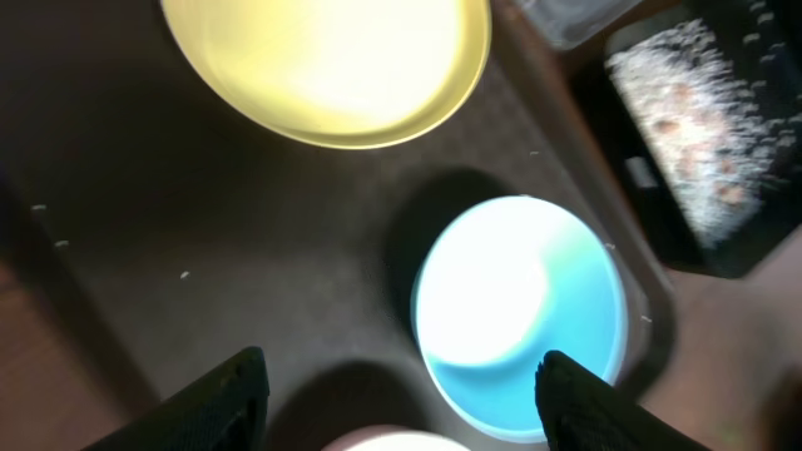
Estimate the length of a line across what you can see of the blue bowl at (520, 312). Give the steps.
True span ≈ 11.8 cm
Edge pixels: (435, 385), (601, 243)
Span in the image = √((601 - 435)² + (385 - 243)²) = 218 px
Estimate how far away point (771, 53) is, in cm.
36.6
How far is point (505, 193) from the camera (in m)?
0.265
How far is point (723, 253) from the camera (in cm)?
30.3
